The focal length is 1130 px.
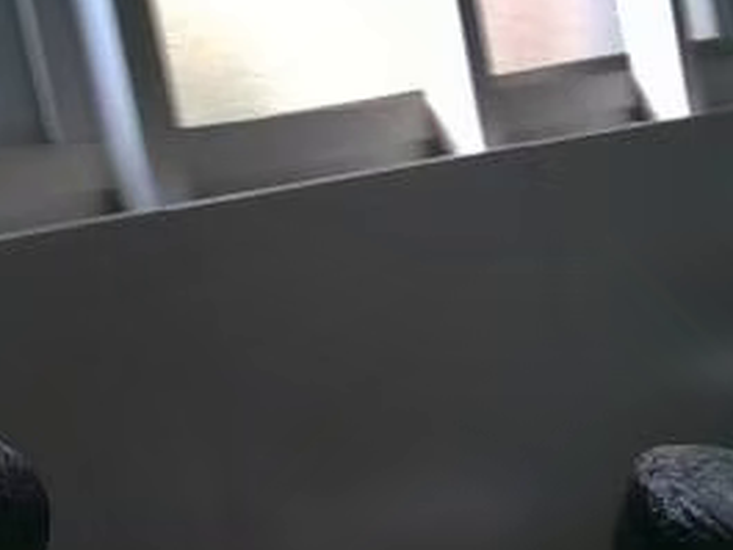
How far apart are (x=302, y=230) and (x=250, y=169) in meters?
0.116

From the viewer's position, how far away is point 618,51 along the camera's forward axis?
755 mm

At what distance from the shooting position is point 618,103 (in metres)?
0.743

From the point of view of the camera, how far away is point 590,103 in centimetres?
72.2

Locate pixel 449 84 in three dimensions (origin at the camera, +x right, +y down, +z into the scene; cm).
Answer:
(4.5, -10.4, 63.7)

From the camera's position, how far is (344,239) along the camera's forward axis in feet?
1.399

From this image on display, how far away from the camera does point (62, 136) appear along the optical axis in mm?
471

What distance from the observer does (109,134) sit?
0.481 meters

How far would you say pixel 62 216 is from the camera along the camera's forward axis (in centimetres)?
44.8

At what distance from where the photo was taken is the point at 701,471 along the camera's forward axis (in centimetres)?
9.4

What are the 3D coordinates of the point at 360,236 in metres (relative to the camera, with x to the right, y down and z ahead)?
(-0.003, -0.014, 0.432)

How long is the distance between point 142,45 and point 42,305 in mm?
191

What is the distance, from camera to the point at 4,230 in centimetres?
43.4

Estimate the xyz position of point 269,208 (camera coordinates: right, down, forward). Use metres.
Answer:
(-0.035, -0.023, 0.405)
